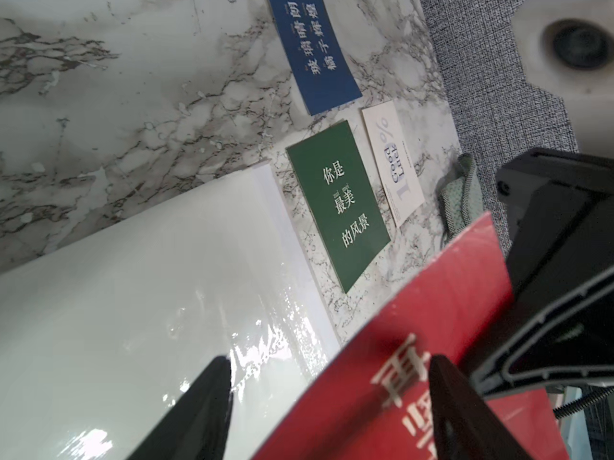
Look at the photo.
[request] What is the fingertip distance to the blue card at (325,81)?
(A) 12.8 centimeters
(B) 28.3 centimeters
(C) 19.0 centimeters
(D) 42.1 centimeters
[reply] B
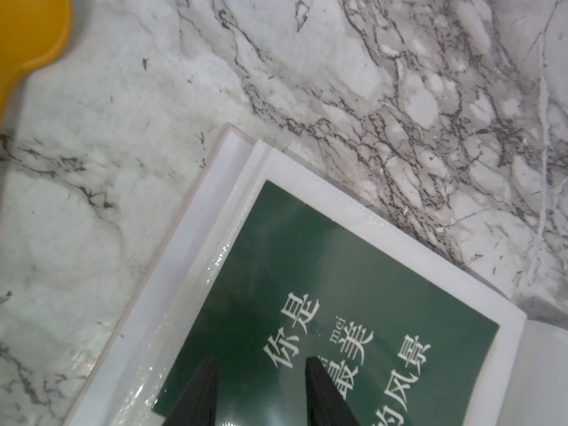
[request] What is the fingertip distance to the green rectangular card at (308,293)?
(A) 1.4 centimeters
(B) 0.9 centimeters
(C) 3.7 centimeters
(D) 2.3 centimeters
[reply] C
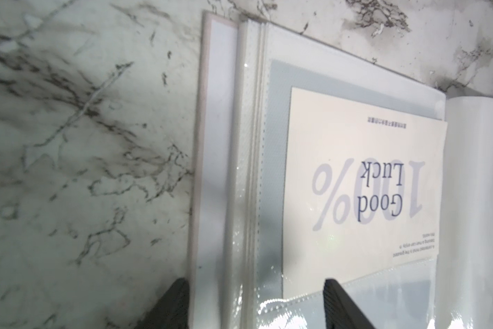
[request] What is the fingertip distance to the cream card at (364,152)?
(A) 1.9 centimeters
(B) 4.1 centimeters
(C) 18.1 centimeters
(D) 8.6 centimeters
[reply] D
